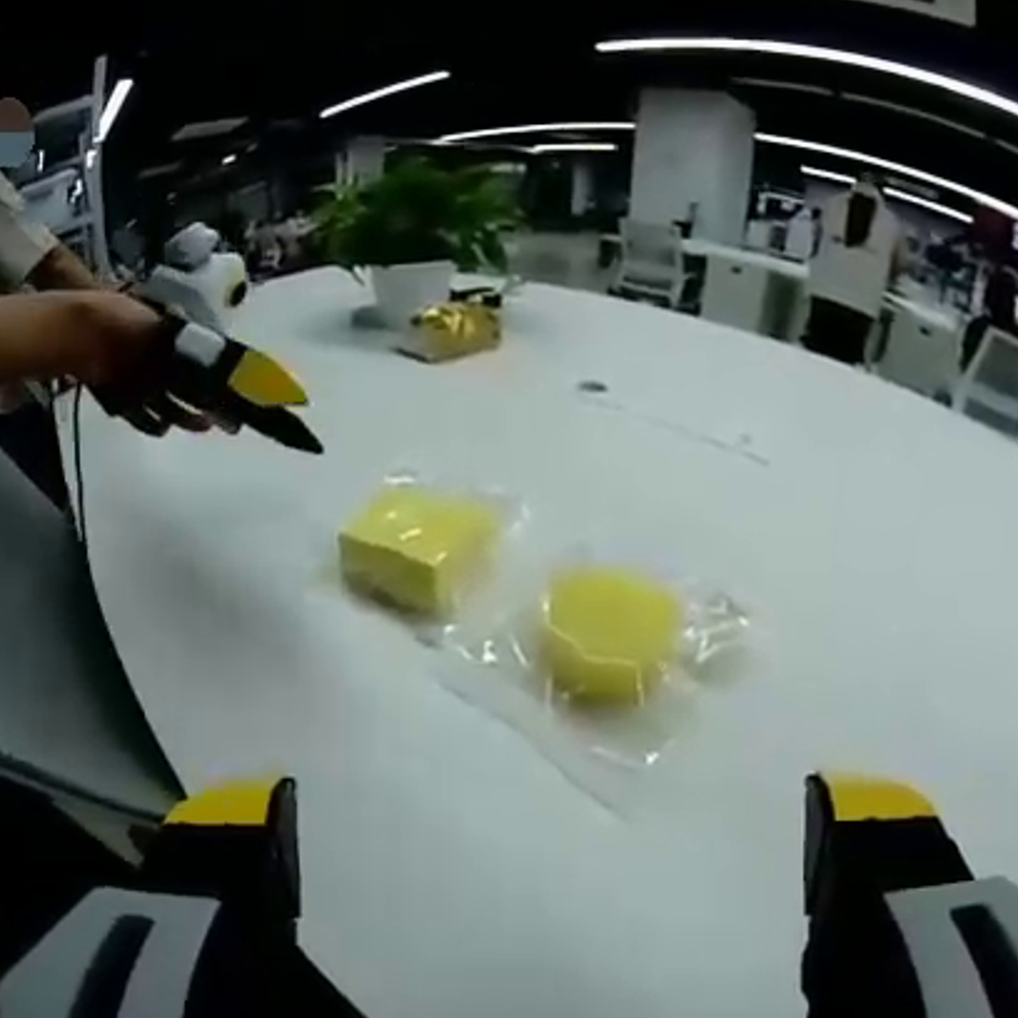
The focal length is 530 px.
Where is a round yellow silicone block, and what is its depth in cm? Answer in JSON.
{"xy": [612, 622], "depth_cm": 28.3}
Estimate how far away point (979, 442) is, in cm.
67.3
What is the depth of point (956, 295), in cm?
370.4
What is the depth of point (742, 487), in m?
0.477
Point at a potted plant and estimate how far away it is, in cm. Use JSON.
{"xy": [412, 225], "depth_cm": 71.6}
